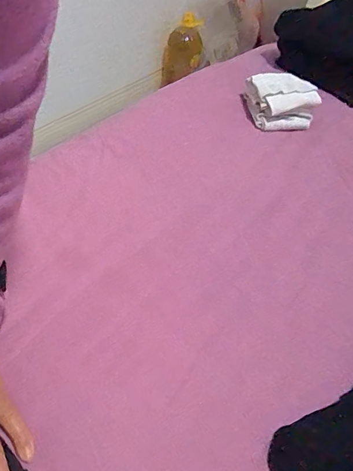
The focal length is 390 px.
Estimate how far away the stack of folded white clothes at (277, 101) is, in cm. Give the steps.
Edge pixels: (243, 100), (321, 100)
Real span ≈ 13.9 cm
Span in pixels = 321 - 243 = 78 px
Distance = focal length · real span / span in pixels = 390 · 13.9 / 78 = 69.5 cm
